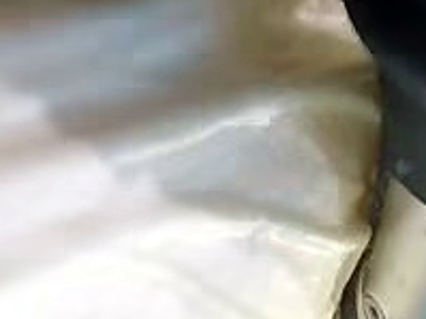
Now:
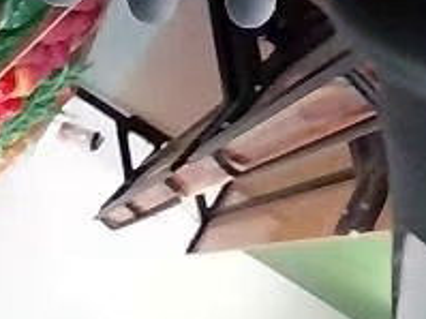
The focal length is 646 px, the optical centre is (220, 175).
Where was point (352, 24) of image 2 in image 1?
on the gripper
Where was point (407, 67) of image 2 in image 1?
on the gripper
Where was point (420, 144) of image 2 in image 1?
on the gripper
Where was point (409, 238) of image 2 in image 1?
on the gripper
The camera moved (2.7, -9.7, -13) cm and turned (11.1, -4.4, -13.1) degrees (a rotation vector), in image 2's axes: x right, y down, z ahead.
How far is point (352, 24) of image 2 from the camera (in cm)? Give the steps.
In image 1: it moves with the camera, so can't triangulate
Depth: about 7.3 cm
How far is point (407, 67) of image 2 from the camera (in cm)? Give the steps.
In image 1: it moves with the camera, so can't triangulate
Depth: about 6.8 cm
